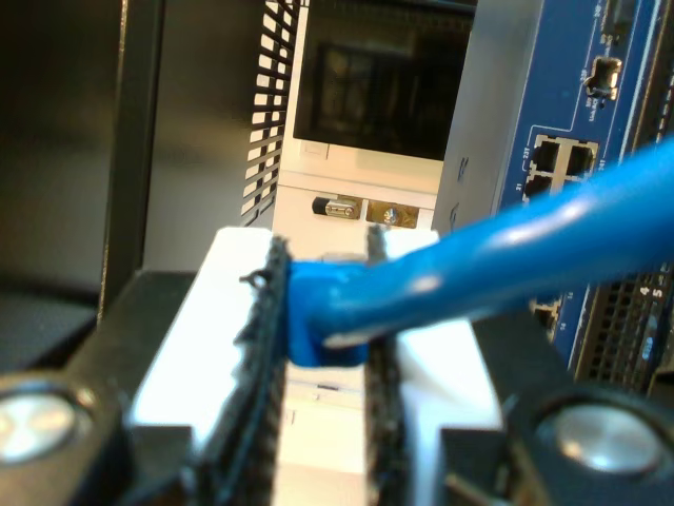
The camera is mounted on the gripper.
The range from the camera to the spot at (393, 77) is 236 centimetres.
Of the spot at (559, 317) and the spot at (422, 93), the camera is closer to the spot at (559, 317).
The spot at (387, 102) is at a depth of 240 centimetres.
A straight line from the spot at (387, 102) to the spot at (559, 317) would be 220 centimetres long.
